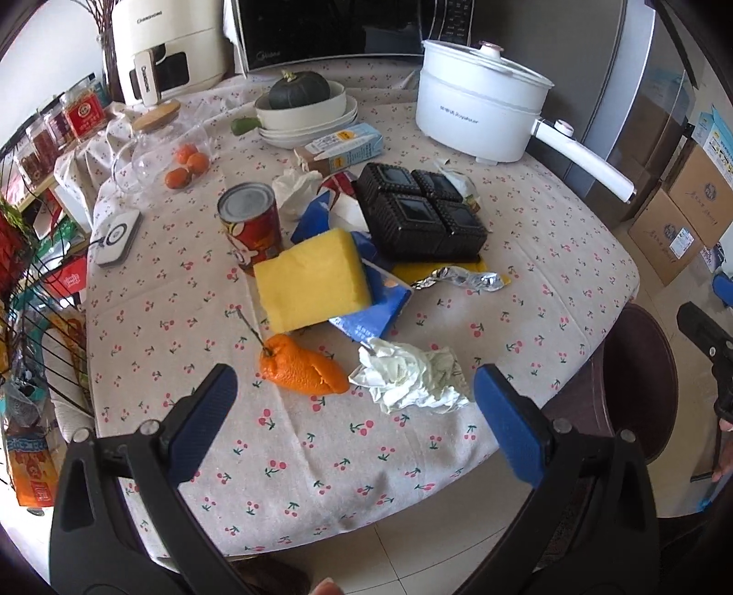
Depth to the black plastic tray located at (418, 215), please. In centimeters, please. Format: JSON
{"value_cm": 22.0}

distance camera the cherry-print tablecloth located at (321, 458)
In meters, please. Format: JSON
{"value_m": 0.185}

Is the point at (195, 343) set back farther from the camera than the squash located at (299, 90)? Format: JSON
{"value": false}

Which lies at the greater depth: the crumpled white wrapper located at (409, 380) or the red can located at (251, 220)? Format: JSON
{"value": "red can"}

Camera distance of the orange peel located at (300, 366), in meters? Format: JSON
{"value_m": 0.200}

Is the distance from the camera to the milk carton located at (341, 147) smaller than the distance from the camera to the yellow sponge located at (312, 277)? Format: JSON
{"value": false}

